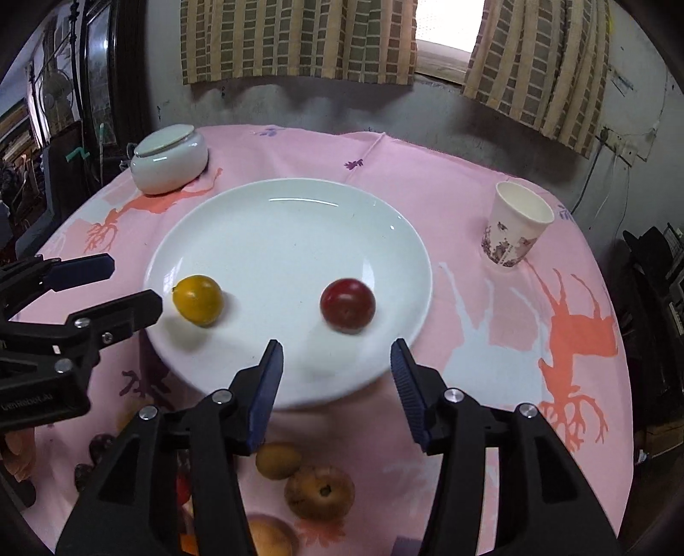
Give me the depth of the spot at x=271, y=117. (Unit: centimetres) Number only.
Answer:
87.3
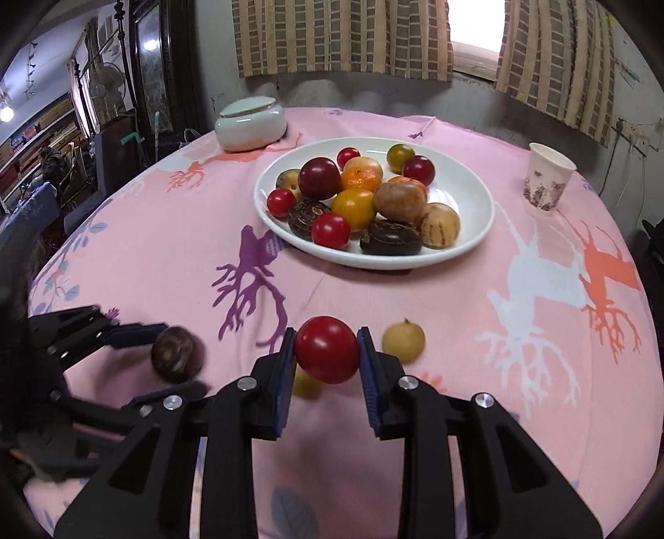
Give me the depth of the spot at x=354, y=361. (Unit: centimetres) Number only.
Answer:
10.3
